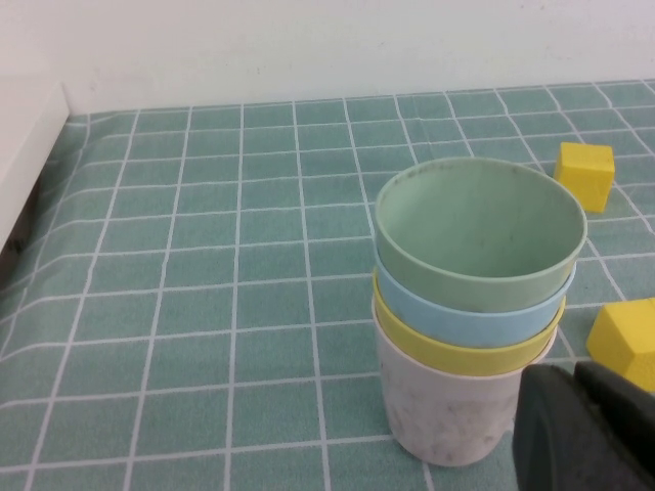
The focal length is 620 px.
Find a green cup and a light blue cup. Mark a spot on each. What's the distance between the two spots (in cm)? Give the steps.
Green cup: at (478, 234), depth ≈ 29.6 cm
Light blue cup: at (472, 329), depth ≈ 24.0 cm
Gap across the image ≈ 4.1 cm
Depth gap = 29.6 - 24.0 = 5.6 cm
Total distance = sqrt(gap across the image^2 + depth gap^2) = sqrt(4.1^2 + 5.6^2) = 6.9 cm
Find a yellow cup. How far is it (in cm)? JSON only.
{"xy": [476, 362], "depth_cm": 25.0}
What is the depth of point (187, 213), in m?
0.494
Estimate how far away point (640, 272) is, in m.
0.433
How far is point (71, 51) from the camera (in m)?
0.595
